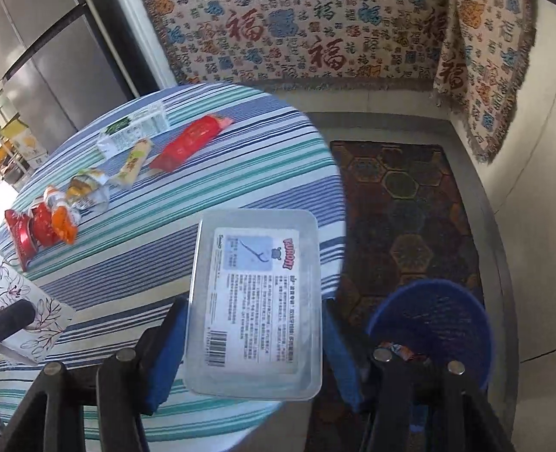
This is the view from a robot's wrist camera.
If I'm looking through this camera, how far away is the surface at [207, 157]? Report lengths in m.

0.301 meters

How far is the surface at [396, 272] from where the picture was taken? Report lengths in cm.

64.1 centimeters

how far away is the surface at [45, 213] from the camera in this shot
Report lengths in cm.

24.4 centimeters

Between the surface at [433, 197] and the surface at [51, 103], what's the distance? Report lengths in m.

1.617 meters

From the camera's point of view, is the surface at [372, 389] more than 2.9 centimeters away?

Yes

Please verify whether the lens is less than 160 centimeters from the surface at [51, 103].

Yes

